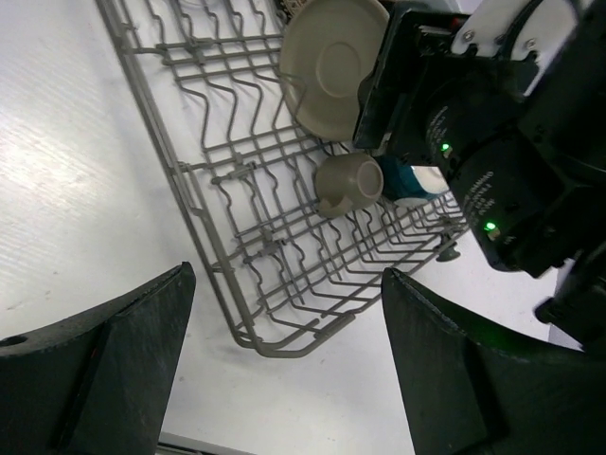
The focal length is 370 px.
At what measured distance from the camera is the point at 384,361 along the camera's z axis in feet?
1.583

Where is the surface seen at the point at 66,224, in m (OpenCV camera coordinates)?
(-0.188, -0.005, 0.294)

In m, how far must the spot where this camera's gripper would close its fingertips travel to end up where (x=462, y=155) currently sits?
0.115

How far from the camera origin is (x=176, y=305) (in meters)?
0.129

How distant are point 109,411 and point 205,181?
0.293 metres

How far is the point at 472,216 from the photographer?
0.607 ft

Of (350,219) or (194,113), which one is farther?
(350,219)

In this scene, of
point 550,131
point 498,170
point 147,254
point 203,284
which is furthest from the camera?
point 203,284

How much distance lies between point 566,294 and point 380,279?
0.329 metres

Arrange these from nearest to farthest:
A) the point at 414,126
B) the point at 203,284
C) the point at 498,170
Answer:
1. the point at 498,170
2. the point at 414,126
3. the point at 203,284

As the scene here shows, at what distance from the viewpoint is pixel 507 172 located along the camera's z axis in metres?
0.172

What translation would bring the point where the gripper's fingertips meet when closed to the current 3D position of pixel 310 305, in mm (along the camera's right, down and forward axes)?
(16, 68, 272)

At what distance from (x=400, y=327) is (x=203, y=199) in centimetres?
26.2

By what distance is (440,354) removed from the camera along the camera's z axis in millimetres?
87

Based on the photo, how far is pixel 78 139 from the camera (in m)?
0.302

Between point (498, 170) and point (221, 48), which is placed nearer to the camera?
point (498, 170)

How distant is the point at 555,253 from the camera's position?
0.551 feet

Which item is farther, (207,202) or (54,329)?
(207,202)

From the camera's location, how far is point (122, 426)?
0.302ft

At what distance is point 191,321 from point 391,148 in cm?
23.4

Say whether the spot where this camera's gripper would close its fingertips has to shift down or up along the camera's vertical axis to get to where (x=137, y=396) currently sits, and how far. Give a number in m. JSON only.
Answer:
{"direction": "down", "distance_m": 0.028}

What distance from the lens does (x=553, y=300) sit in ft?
0.537

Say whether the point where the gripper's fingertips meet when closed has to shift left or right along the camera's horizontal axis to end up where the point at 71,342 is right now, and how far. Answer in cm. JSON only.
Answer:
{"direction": "left", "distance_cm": 4.1}

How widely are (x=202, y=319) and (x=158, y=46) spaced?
0.840 ft

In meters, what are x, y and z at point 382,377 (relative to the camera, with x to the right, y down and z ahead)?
(0.104, 0.191, 0.477)

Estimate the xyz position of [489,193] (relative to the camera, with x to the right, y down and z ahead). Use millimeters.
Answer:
(90, -17, 177)
